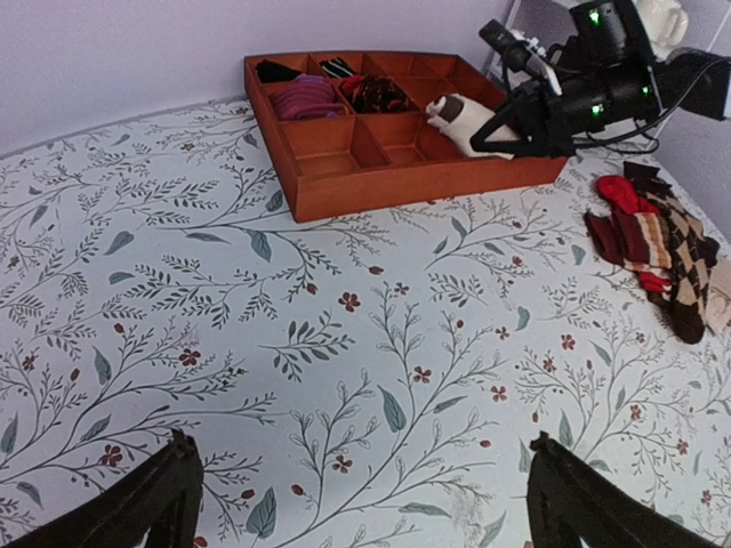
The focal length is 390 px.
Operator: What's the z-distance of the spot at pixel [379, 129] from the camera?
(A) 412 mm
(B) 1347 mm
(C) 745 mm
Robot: A
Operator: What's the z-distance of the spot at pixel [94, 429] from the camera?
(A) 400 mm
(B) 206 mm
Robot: B
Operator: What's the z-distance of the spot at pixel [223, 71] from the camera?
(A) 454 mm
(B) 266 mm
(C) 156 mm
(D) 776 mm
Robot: A
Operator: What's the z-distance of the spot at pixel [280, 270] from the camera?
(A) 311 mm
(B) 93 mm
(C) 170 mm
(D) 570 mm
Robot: A
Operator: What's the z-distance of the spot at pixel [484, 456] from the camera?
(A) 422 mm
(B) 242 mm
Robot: B
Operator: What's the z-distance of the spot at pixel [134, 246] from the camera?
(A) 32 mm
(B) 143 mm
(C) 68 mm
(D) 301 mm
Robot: D
